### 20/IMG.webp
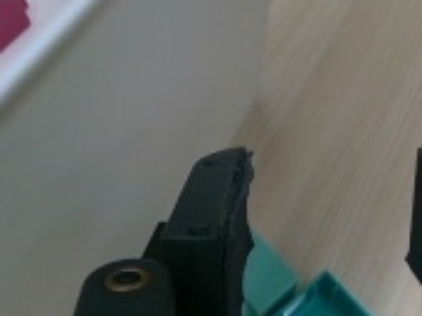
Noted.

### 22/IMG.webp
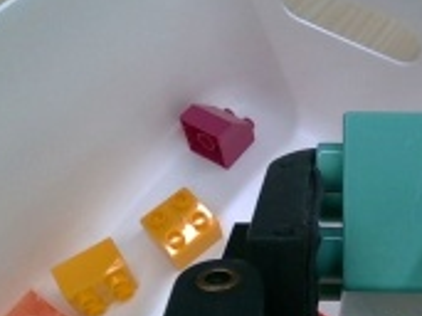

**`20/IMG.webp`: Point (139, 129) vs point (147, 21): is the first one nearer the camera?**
No.

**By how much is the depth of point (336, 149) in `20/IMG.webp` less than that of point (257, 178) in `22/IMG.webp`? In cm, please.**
9 centimeters.

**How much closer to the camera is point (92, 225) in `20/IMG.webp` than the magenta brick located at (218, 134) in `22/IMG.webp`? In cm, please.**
20 centimeters.

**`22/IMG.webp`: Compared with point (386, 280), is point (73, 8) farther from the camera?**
Yes.

